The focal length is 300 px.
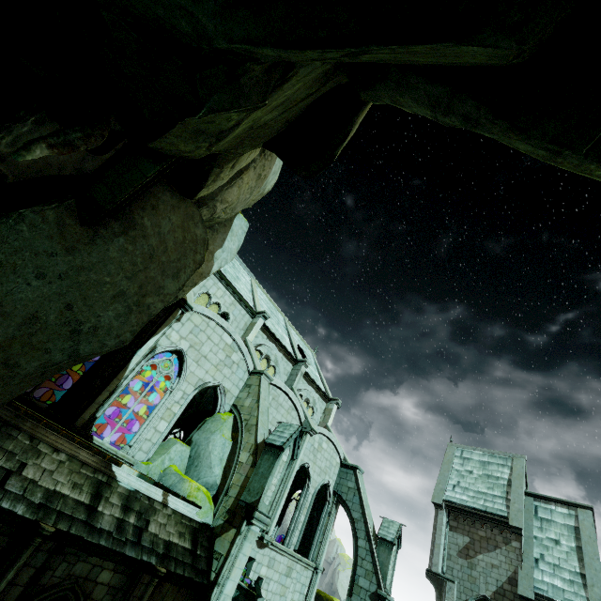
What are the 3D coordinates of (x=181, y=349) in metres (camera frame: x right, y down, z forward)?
(-5.65, 2.34, 14.28)

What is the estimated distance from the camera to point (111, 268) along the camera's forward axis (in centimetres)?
602

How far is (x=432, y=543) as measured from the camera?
20969 mm

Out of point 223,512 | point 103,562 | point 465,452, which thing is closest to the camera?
point 103,562

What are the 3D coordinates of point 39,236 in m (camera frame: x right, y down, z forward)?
(-4.15, -1.03, 4.79)

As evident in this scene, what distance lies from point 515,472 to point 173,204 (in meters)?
28.6

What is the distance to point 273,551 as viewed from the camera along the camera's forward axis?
1681 centimetres

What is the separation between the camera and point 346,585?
69.0m

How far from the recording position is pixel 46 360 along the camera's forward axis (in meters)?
5.78

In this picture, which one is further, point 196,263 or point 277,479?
point 277,479

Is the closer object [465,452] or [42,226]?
[42,226]

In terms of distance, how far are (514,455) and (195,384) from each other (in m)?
25.0

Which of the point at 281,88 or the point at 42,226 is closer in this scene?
the point at 281,88

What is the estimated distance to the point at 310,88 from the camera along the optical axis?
3949 mm

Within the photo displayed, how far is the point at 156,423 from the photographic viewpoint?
42.8ft

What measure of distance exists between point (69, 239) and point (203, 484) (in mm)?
11520

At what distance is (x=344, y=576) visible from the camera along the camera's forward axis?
70188 mm

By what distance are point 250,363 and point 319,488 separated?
491 inches

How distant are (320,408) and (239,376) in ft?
42.8

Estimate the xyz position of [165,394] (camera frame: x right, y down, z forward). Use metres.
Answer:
(-6.13, 4.30, 13.68)

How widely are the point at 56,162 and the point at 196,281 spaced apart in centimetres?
577

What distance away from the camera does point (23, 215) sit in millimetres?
4531

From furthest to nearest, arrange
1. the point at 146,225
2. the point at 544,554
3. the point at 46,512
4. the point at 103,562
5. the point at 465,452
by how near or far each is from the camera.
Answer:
the point at 465,452, the point at 544,554, the point at 103,562, the point at 46,512, the point at 146,225
